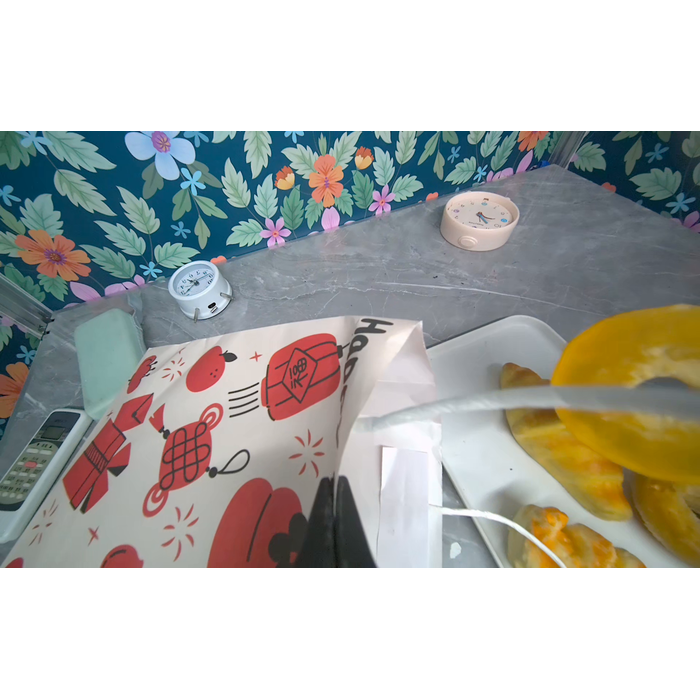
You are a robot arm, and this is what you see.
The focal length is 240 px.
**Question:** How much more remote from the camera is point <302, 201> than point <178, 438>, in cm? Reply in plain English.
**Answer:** The range offset of point <302, 201> beyond point <178, 438> is 32.3 cm.

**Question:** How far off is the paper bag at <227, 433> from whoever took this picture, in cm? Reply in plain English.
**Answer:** The paper bag at <227, 433> sits 15.2 cm from the camera.

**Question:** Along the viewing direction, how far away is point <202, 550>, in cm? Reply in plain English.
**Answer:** Relative to the camera, point <202, 550> sits at a depth of 11.8 cm.

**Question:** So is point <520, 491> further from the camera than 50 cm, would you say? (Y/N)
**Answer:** N

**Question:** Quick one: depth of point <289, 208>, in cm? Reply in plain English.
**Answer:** In this image, the depth of point <289, 208> is roughly 49.3 cm.

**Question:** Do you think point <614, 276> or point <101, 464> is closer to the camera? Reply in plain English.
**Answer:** In the depth comparison of point <614, 276> and point <101, 464>, the closer one is point <101, 464>.

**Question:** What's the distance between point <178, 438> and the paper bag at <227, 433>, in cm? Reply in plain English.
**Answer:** A straight line from point <178, 438> to the paper bag at <227, 433> would be 4.3 cm long.

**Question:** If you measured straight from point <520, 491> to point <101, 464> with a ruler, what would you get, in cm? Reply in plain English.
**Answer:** Point <101, 464> lies at a distance from point <520, 491> of about 36.5 cm.

